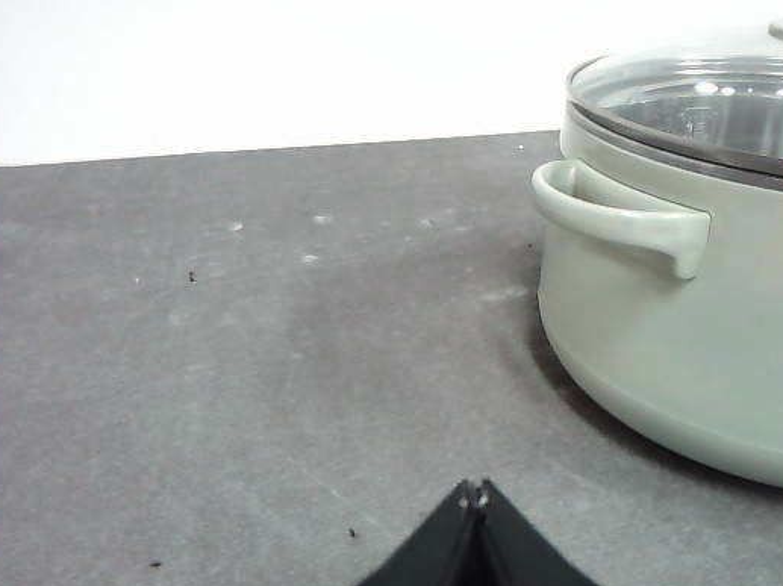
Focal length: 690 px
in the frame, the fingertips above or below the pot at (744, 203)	Below.
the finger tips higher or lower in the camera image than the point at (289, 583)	Higher.
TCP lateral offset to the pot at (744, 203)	Right by 8.7 cm.
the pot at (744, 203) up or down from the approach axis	Up.
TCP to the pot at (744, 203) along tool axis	11.2 cm.
